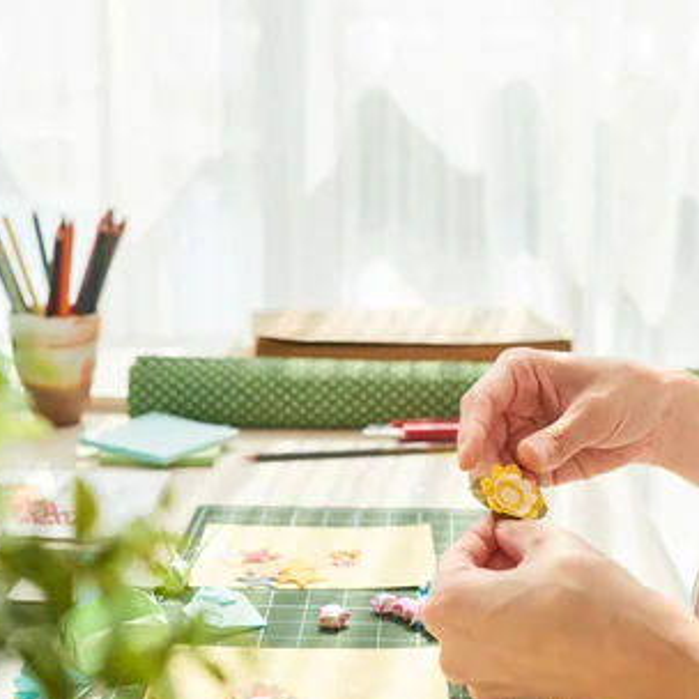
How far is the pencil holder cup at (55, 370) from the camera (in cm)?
128.3
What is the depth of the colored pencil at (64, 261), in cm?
128.9
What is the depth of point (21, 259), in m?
1.30
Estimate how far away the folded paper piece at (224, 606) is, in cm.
87.3
